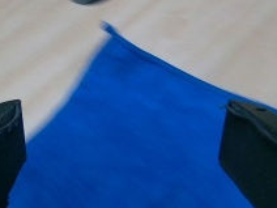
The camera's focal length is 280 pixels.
Is the surface at <259, 21> less than 19 inches from the camera?
Yes
Report the depth value at the surface at <154, 13>. Answer in inches.
10.3 inches
Is distance camera to the cloth at <154, 185> smaller than 3 inches?
No
Is the surface at <103, 58> more than 18 inches from where the picture was taken?
No
What is the direct line distance between the cloth at <154, 185> and the surface at <154, 13>? Answer in inches.
6.2 inches
